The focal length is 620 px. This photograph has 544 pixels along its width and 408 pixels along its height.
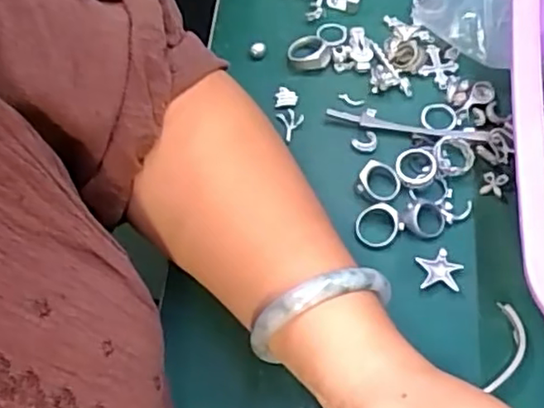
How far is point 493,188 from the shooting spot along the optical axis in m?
0.363

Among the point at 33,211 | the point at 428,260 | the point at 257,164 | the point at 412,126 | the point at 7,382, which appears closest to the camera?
the point at 7,382

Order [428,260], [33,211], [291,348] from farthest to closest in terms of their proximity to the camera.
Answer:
[428,260]
[291,348]
[33,211]

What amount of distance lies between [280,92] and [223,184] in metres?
0.126

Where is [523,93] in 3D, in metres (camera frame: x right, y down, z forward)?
(0.120, -0.053, 0.301)

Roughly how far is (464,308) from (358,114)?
13.4 cm

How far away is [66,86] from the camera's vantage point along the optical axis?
0.811 feet

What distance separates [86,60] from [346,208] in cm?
16.8

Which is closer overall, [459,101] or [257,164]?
[257,164]

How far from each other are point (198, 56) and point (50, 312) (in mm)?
161

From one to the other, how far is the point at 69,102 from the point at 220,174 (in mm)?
79

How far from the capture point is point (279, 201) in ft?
0.953

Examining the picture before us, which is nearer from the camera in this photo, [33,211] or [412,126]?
[33,211]

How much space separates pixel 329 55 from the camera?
0.406 meters

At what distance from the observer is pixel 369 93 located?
1.296ft

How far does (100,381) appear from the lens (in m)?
0.229

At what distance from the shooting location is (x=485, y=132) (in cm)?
37.6

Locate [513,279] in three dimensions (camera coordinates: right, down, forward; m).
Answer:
(0.127, 0.040, 0.332)

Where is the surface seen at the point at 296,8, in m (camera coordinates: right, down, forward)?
(0.016, -0.135, 0.431)

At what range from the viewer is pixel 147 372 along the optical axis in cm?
25.6

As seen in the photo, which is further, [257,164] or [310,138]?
[310,138]

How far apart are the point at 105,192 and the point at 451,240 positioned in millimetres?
189

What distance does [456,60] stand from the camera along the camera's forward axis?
1.314 feet
